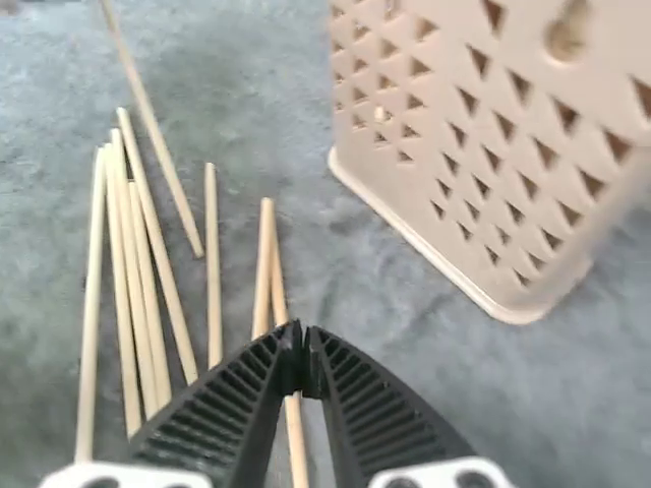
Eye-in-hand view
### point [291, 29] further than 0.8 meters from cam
no

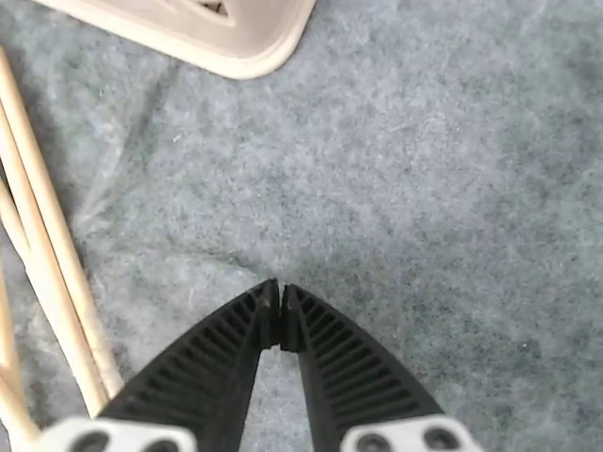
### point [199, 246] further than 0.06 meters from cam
yes

